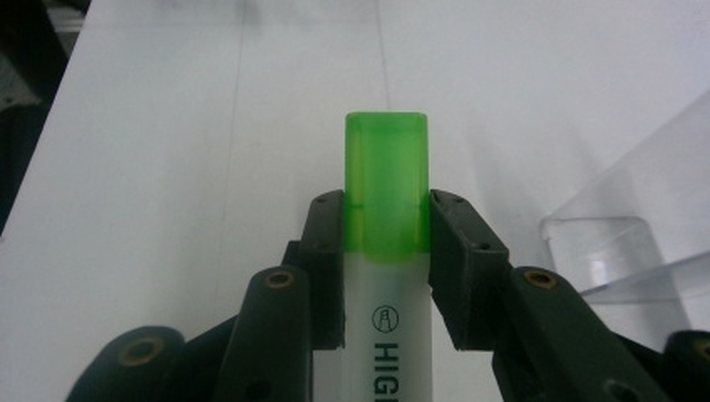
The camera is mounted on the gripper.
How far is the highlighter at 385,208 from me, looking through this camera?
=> 89 millimetres
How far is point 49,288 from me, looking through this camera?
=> 167 millimetres
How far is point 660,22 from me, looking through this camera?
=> 254 millimetres
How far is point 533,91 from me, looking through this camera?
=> 224 millimetres
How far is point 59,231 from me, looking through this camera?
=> 178 millimetres
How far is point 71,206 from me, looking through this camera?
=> 184 millimetres
